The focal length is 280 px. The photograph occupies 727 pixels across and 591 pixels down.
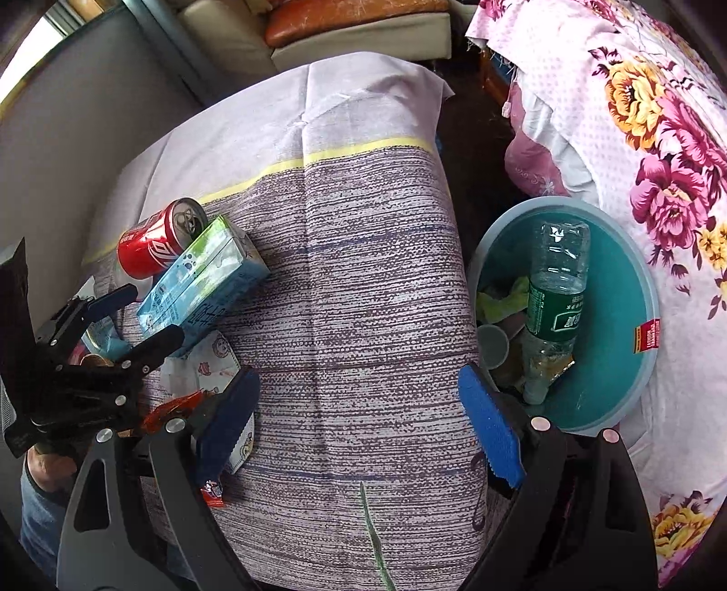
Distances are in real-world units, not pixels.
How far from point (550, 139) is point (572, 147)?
0.219ft

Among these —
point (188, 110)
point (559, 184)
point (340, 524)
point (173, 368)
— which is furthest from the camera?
point (188, 110)

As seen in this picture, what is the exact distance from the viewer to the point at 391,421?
16.2cm

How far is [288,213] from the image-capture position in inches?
8.62

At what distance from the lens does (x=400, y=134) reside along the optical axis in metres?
0.214

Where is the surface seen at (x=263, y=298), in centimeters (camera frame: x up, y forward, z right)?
(-0.3, 20.6, -7.3)

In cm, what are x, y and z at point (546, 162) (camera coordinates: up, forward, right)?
(24.9, 39.7, 35.5)

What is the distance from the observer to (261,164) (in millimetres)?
243

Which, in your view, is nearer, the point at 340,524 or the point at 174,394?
the point at 340,524

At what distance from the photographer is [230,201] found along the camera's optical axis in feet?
0.803

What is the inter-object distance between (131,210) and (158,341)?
303 millimetres

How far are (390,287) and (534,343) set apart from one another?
0.644 ft

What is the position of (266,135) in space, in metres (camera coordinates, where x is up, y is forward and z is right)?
(0.171, 0.256, -0.101)

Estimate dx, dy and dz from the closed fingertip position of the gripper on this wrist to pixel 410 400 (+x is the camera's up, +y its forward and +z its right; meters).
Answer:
(-0.030, 0.034, 0.031)

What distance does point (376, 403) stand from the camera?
16.7cm

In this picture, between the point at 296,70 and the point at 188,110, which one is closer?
the point at 296,70

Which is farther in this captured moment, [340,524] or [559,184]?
[559,184]

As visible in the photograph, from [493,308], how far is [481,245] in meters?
0.169

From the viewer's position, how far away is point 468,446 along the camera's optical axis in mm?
146

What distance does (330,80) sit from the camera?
10.29 inches

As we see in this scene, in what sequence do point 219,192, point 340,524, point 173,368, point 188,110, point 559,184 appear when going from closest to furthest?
point 340,524 < point 173,368 < point 219,192 < point 559,184 < point 188,110

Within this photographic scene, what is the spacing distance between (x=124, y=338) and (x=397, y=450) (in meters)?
0.315

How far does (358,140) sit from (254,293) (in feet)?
0.520

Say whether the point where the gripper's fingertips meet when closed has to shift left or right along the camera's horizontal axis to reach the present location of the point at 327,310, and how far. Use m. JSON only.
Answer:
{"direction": "left", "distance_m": 0.023}

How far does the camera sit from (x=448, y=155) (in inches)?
31.44

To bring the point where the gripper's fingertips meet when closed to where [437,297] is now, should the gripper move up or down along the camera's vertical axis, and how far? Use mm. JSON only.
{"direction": "up", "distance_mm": 34}

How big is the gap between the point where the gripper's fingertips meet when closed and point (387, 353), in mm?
48
